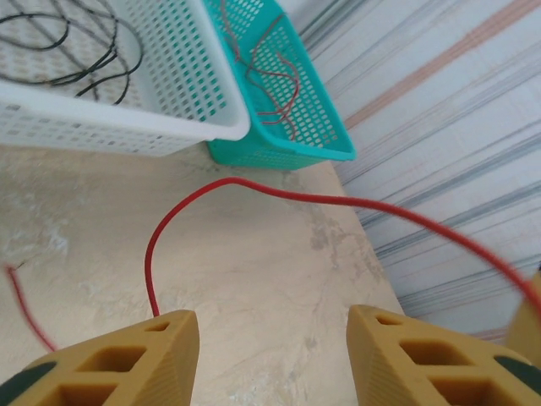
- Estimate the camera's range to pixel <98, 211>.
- It's 291 mm away.
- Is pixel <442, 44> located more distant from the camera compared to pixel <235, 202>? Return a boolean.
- true
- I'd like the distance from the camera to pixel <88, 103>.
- 206 mm or so.
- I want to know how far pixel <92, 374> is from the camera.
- 60 mm, roughly.
